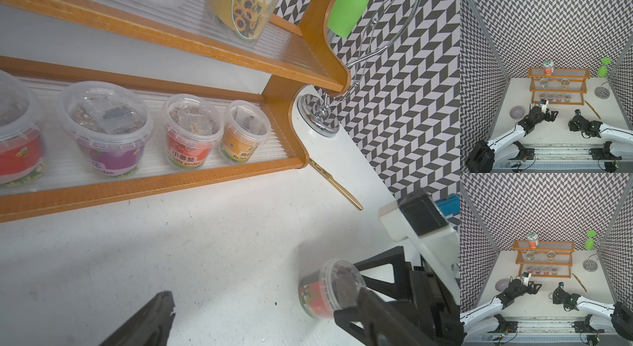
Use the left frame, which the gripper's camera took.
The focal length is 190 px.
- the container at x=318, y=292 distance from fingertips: 176 millimetres
